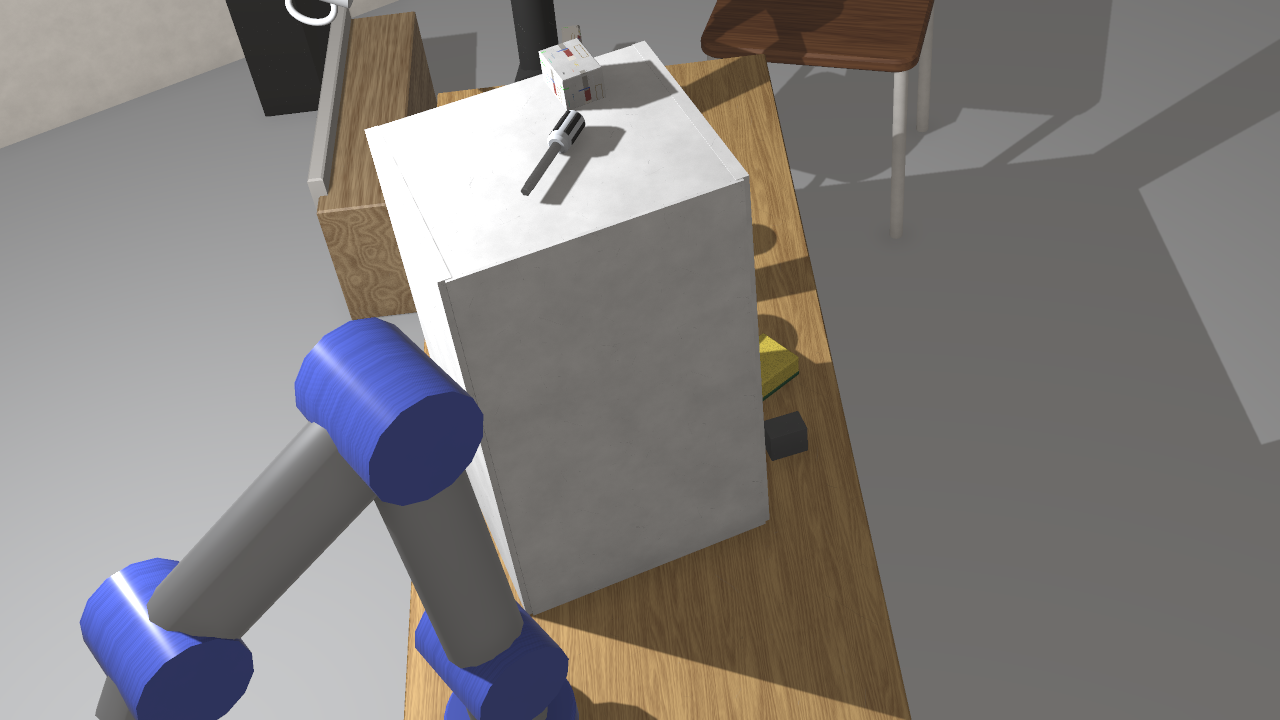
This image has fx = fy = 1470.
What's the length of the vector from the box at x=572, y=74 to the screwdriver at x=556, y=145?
0.3 feet
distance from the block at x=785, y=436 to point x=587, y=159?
1.7 feet
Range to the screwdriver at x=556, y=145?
4.7 feet
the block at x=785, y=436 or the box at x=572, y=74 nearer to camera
The box
